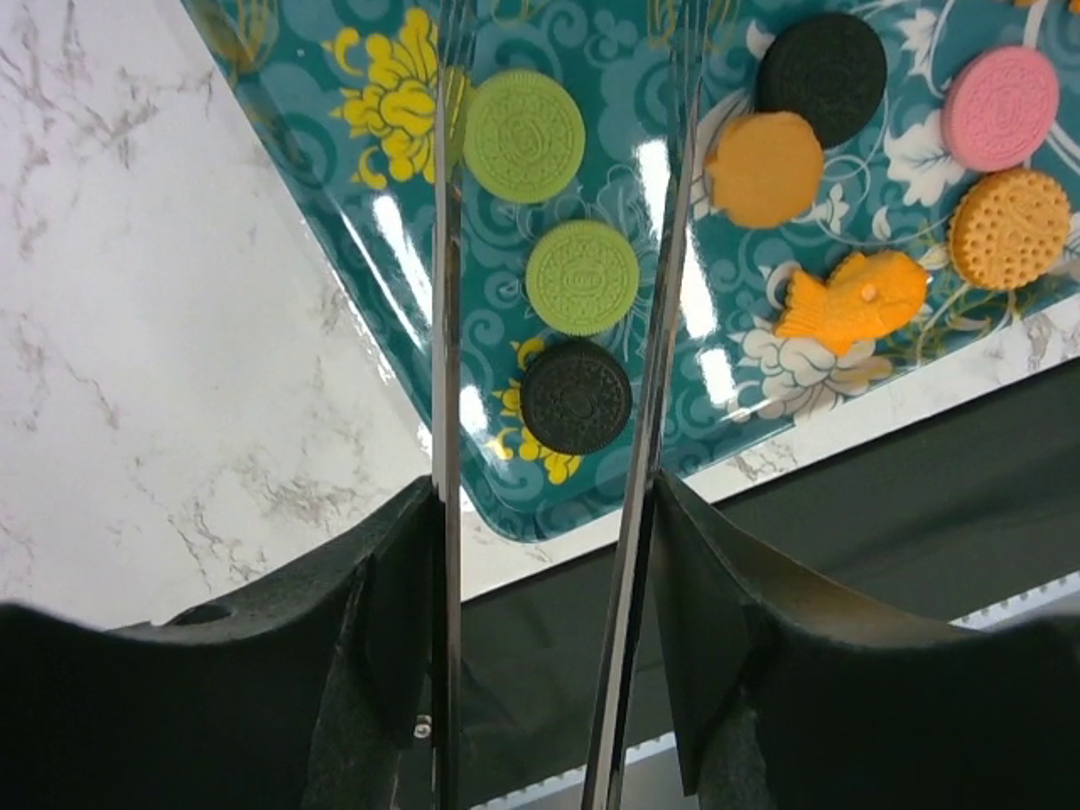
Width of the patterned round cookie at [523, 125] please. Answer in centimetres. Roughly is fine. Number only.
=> 4
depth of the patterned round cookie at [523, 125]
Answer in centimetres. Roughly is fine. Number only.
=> 24
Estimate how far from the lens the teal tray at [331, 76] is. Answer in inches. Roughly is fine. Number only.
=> 9
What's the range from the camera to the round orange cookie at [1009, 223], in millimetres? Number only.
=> 262
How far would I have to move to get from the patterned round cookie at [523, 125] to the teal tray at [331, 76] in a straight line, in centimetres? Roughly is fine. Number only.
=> 7
